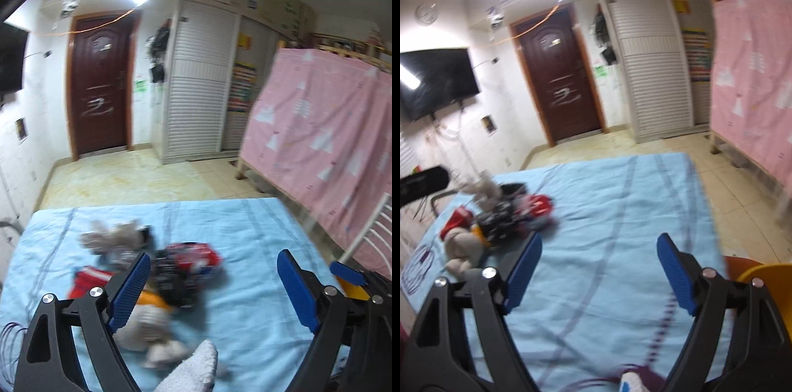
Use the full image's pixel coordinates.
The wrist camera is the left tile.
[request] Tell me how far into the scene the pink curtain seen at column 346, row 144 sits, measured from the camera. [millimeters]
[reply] 944
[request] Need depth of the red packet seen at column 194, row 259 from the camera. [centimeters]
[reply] 23.6
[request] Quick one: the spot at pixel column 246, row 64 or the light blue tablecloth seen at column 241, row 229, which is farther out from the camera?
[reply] spot at pixel column 246, row 64
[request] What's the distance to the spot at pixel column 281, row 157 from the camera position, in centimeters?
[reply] 144.4
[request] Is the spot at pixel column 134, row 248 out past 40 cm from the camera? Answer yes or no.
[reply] No
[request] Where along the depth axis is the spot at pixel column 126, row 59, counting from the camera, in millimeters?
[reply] 1810
